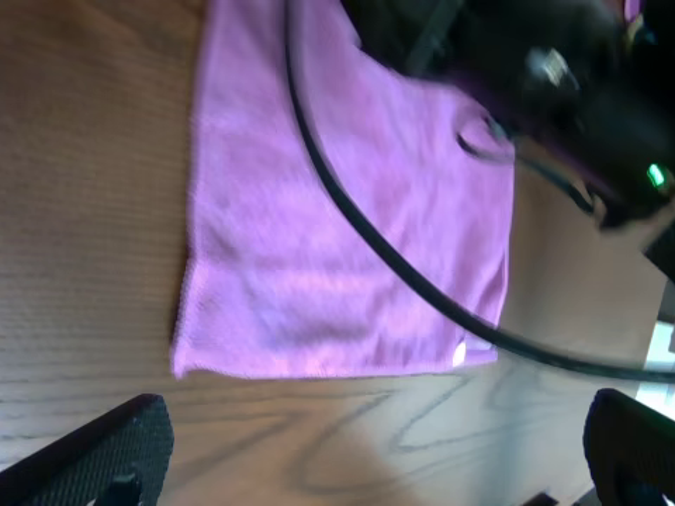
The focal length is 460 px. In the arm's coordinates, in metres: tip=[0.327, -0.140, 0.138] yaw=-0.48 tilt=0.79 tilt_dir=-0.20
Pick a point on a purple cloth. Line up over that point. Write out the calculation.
Purple cloth: pixel (301, 309)
Going straight down, the gripper lands at: (128, 266)
Gap right in the image ≈ 0.089 m
Gap up in the image ≈ -0.044 m
Image right, in the arm's axes = (cos(yaw), sin(yaw)) = (cos(-0.48), sin(-0.48)) = (0.887, -0.462)
Image up, in the arm's axes = (-sin(yaw), cos(yaw)) = (0.462, 0.887)
Move = gap right × image right + gap up × image up = 0.089 × (0.887, -0.462) + (-0.044) × (0.462, 0.887) = (0.059, -0.080) m
New position = tip + move = (0.327, -0.140) + (0.059, -0.080) = (0.386, -0.220) m
Distance to move = √(0.059² + (-0.080)²) = 0.099 m
Lined up before the move (within 0.02 m)? 0.099 ≥ 0.02, so no
